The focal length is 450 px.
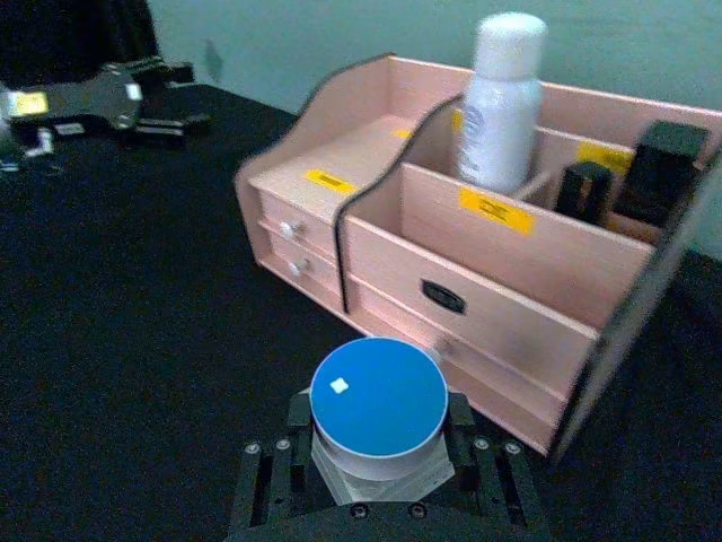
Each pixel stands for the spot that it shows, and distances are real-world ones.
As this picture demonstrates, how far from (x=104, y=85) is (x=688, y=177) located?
1.397 feet

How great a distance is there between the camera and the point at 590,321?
25.9cm

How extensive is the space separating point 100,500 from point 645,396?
323mm

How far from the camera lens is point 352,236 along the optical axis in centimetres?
29.0

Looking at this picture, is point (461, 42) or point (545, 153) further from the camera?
point (461, 42)

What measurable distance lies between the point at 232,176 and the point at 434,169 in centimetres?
29.6

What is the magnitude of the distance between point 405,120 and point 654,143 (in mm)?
248

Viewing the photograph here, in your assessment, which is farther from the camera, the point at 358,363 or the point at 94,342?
the point at 94,342

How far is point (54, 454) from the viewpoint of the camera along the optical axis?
26.7 centimetres

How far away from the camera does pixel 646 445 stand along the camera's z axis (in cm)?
24.6

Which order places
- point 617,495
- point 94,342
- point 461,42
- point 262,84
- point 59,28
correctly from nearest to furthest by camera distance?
point 617,495
point 94,342
point 461,42
point 262,84
point 59,28

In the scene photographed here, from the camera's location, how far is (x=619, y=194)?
23.2 cm

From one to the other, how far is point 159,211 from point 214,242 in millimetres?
101

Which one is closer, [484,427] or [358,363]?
[358,363]

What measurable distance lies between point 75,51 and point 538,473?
100.9 cm

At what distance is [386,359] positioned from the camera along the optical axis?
0.16 meters

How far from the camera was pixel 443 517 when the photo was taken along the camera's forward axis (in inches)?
3.92

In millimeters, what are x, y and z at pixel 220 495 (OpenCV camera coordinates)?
(-76, 123, 243)

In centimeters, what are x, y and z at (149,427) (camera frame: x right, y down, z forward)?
(-13.2, 9.8, 27.8)

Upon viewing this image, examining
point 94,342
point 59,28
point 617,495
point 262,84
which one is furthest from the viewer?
point 59,28

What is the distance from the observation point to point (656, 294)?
273 millimetres

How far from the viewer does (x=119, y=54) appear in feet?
2.86

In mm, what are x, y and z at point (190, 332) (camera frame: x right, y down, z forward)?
(-129, 47, 339)
